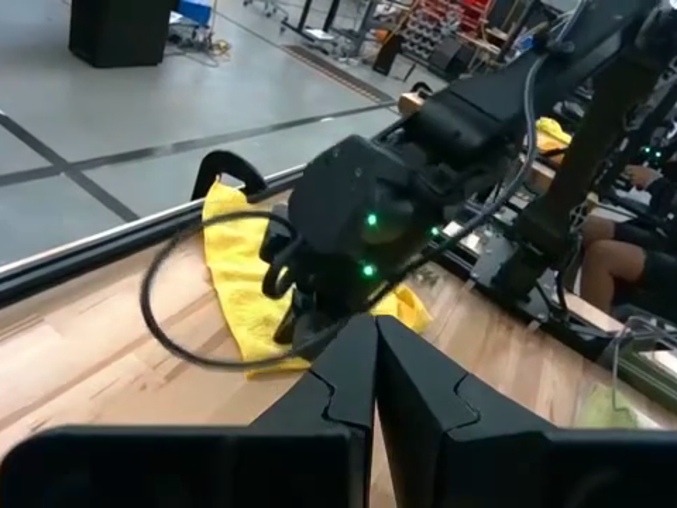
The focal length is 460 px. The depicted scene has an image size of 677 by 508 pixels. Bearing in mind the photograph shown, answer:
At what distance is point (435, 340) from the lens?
0.54 meters

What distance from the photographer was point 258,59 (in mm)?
4491

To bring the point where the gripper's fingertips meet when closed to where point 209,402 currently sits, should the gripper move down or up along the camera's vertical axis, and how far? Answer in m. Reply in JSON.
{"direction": "down", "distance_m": 0.100}

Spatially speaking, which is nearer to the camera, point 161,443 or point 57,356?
point 161,443

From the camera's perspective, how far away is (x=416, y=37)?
201.25 inches

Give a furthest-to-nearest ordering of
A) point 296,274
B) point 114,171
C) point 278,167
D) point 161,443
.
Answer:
1. point 278,167
2. point 114,171
3. point 296,274
4. point 161,443

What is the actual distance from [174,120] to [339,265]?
9.143 feet

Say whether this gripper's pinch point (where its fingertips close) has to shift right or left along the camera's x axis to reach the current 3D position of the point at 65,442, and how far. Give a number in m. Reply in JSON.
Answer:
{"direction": "left", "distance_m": 0.031}

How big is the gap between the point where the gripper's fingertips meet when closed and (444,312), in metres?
0.51

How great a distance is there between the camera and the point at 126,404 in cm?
34.0

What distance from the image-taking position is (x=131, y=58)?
3180 millimetres

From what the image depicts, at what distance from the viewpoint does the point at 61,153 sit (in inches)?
82.20

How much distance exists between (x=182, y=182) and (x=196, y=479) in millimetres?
2383

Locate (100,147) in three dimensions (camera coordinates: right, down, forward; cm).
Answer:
(-117.2, -52.5, 224.8)

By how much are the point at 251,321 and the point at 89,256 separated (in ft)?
0.54

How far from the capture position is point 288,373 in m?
0.42

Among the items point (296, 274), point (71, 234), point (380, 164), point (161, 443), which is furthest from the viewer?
point (71, 234)

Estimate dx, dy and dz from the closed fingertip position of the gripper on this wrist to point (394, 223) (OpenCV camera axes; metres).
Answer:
(0.026, -0.040, 0.193)

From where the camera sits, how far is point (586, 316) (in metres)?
0.68

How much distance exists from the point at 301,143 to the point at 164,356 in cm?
297.3

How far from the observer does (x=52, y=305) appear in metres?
0.38

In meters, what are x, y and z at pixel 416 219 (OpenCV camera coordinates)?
(0.052, -0.023, 0.306)

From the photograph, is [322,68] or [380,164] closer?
[380,164]

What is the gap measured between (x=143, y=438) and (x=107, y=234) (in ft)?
1.60

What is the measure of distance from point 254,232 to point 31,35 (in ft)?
11.06

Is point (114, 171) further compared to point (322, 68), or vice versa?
point (322, 68)

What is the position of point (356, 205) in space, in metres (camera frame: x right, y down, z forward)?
(0.011, -0.031, 0.298)
